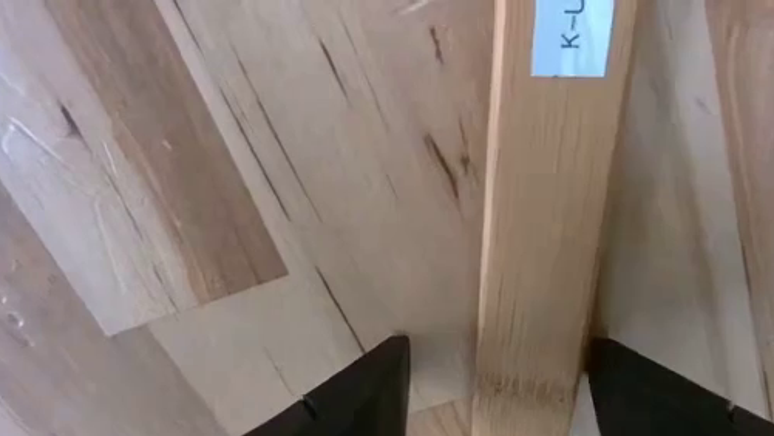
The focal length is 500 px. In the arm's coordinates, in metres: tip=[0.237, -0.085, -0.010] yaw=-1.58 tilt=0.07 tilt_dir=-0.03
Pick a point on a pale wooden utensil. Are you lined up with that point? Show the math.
Pale wooden utensil: pixel (538, 279)
Going straight down, the gripper lands at: (502, 369)
Offset right in the picture ≈ 0.005 m
Offset up in the picture ≈ 0.024 m
Picture right, in the arm's axes = (cos(yaw), sin(yaw)) = (cos(-1.58), sin(-1.58)) = (-0.009, -1.000)
Picture up, in the arm's axes = (-sin(yaw), cos(yaw)) = (1.000, -0.009)
Move = offset right × picture right + offset up × picture up = 0.005 × (-0.009, -1.000) + 0.024 × (1.000, -0.009) = (0.024, -0.005) m
Target = tip + move = (0.237, -0.085) + (0.024, -0.005) = (0.261, -0.090) m
Length of the move = √(0.024² + (-0.005)²) = 0.025 m
Lined up (within 0.02 m)? 0.025 ≥ 0.02, so no
